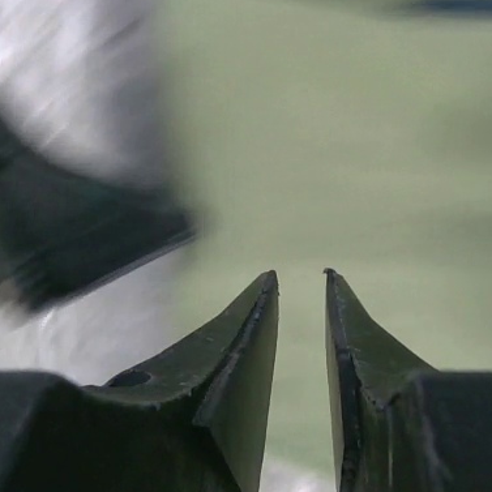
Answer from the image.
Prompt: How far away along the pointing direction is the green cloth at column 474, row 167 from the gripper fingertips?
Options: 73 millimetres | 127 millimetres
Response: 73 millimetres

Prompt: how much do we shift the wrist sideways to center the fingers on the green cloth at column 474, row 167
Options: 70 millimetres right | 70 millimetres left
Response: 70 millimetres right

